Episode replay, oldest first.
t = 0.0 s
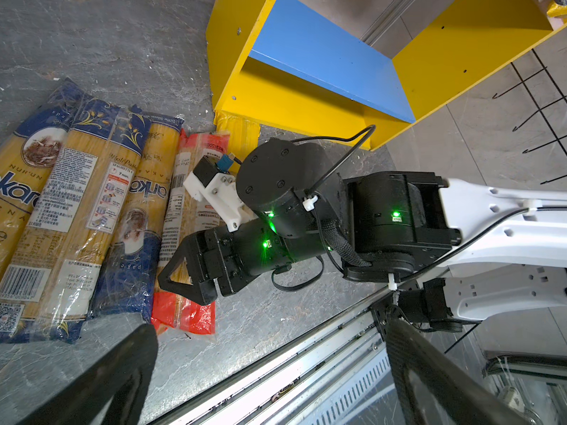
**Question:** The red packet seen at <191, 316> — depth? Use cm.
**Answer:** 29.1 centimeters.

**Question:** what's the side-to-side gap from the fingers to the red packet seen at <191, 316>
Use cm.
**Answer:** Probably 9.8 centimeters to the left.

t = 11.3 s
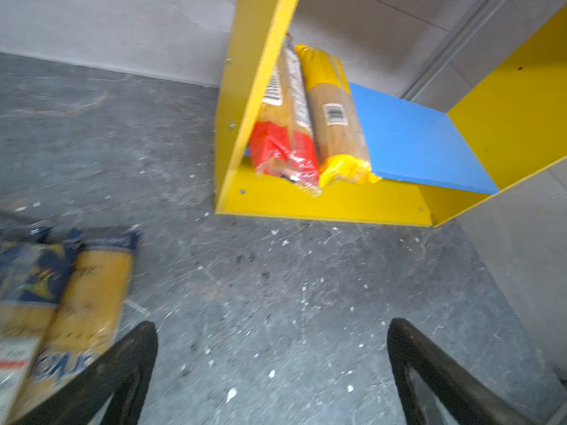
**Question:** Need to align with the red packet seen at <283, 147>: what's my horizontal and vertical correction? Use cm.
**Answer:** The offset is 1.3 centimeters to the right and 2.5 centimeters up.

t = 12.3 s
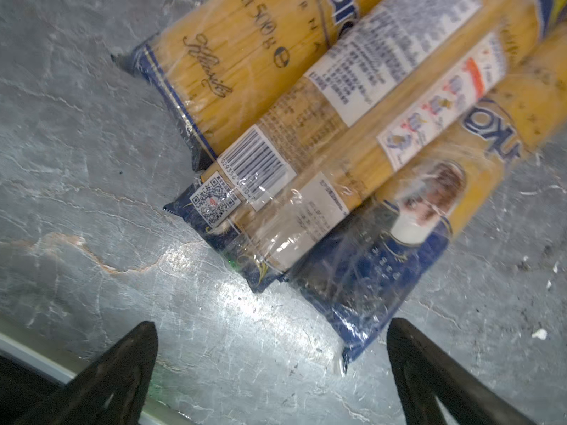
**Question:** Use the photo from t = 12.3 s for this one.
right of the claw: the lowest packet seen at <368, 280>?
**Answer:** yes

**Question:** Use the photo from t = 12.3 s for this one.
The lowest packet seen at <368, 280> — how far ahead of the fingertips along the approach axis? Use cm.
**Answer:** 4.1 centimeters along the approach axis.

